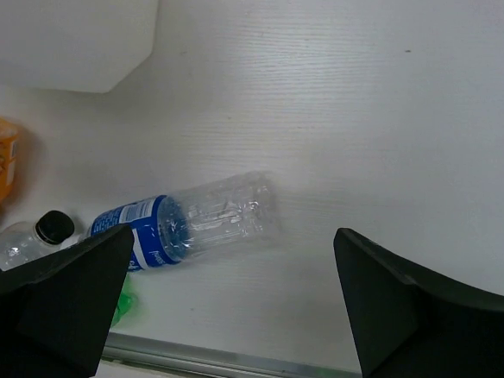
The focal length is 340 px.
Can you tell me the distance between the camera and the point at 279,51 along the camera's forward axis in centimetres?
31.1

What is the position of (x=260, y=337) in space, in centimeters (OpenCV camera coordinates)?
(0.8, 15.0, 33.9)

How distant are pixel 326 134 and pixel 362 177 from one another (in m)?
0.050

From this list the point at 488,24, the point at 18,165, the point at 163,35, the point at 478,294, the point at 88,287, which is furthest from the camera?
the point at 18,165

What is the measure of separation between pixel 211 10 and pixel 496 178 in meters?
0.296

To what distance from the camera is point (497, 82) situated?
28.1 cm

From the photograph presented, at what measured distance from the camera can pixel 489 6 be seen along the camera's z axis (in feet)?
0.911

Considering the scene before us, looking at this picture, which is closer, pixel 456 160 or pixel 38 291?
pixel 38 291

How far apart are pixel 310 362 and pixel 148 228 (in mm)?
208

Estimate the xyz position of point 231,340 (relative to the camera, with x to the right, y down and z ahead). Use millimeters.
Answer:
(-22, 157, 345)

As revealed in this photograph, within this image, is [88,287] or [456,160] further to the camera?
[456,160]

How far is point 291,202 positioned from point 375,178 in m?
0.079

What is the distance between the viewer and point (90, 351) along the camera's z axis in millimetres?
109

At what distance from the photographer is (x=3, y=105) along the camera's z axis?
37.2 centimetres

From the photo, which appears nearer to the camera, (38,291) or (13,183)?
(38,291)

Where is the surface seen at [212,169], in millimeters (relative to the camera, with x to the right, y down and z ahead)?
(-39, -19, 333)

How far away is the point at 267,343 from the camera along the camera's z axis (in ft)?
1.109

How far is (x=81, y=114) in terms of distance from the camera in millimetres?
354

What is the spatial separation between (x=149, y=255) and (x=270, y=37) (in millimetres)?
224

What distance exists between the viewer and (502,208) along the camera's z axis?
28.8cm

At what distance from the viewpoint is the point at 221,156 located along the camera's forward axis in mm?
330

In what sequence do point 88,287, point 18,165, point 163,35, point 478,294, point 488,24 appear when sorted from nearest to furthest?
point 478,294 < point 88,287 < point 488,24 < point 163,35 < point 18,165
